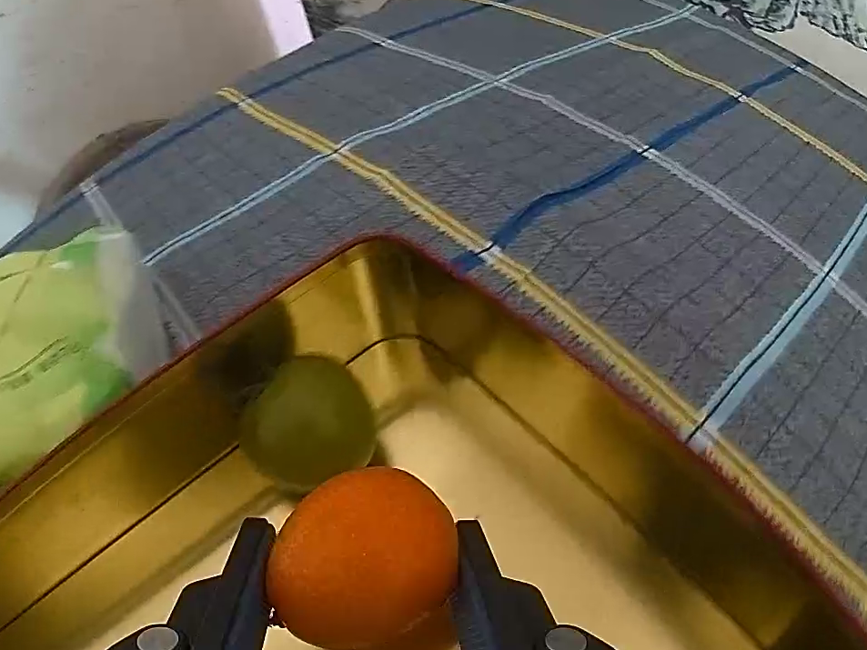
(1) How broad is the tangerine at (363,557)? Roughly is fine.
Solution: 0.04 m.
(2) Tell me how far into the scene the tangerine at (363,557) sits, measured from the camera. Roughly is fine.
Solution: 0.10 m.
